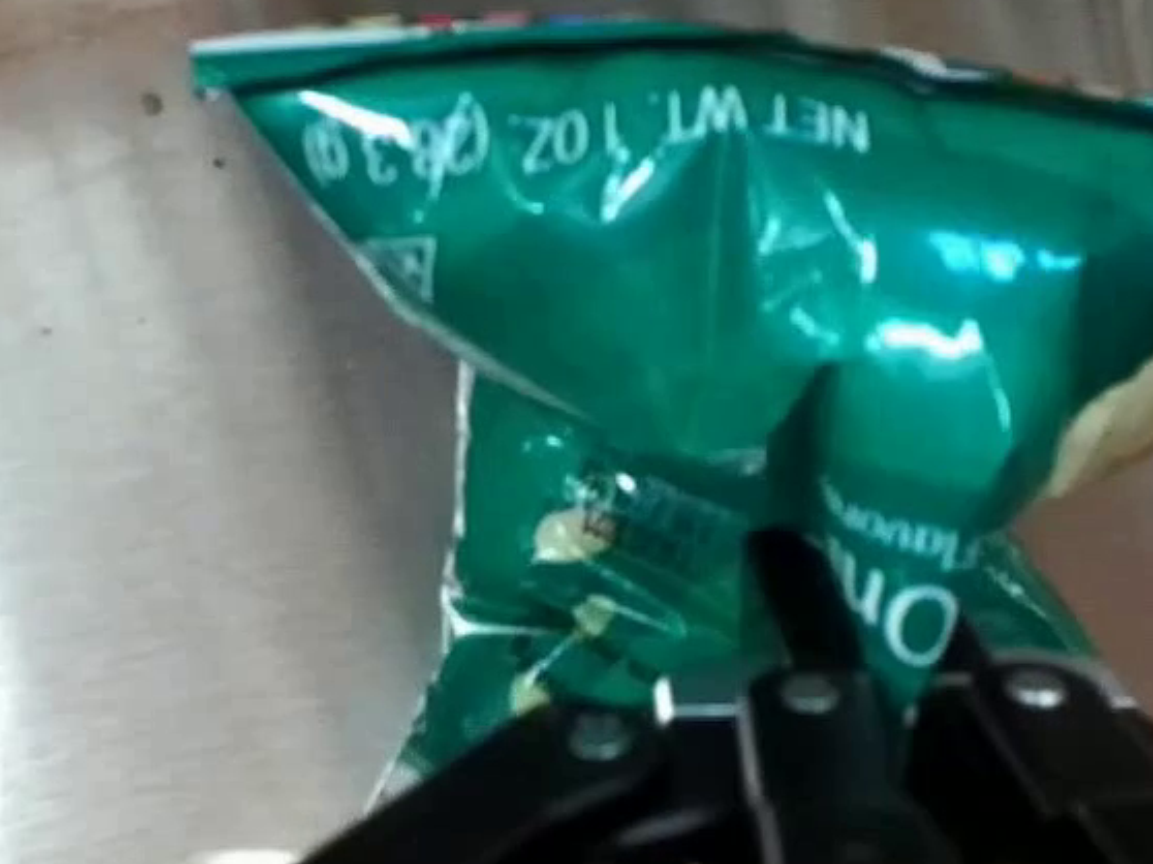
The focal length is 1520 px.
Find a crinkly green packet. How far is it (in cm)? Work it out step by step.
Position in the image: (656, 275)
Edge pixels: (817, 45), (925, 672)
Apparent span = √((925 − 817)² + (672 − 45)²) = 636 px
Real span ≈ 5.8 cm
Depth = focal length × real span ÷ apparent span = 1520 × 5.8 ÷ 636 = 13.9 cm
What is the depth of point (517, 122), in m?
0.134
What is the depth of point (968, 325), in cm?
13.4
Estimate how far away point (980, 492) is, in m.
0.136
